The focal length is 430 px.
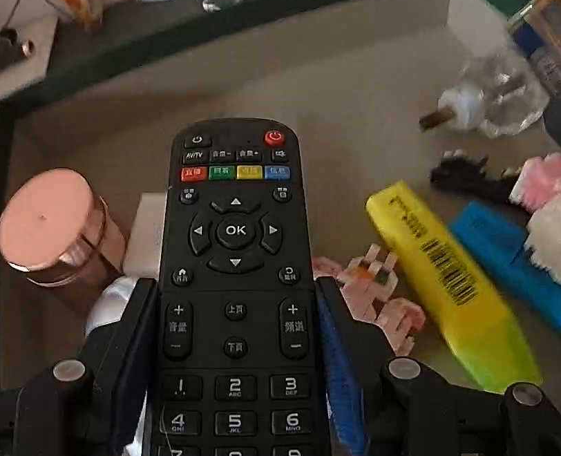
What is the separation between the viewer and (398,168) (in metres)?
0.193

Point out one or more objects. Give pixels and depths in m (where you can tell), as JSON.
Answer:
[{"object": "glass-topped table", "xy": [48, 133]}, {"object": "pink-lidded jar", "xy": [48, 226], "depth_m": 0.138}, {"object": "black remote", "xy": [235, 278], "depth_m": 0.110}, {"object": "yellow highlighter", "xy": [442, 278], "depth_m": 0.146}]

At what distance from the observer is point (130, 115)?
218 mm

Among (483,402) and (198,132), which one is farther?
(198,132)

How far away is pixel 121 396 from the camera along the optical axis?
0.236ft

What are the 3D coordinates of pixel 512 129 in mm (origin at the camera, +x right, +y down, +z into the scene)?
(118, -46, 188)

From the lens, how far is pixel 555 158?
0.144 metres

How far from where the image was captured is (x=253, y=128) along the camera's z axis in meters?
0.141

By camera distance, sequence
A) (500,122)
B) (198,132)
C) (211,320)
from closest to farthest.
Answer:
(211,320), (198,132), (500,122)

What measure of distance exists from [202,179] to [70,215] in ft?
0.174

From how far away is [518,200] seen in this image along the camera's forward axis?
15.5cm

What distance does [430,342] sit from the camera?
144 millimetres

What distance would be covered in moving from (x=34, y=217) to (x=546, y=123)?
17.8cm

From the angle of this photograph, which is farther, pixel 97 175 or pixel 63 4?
pixel 63 4

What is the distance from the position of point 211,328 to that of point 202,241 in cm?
2.6

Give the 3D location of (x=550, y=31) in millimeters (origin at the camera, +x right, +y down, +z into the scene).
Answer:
(84, -55, 99)

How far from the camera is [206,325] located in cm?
10.1
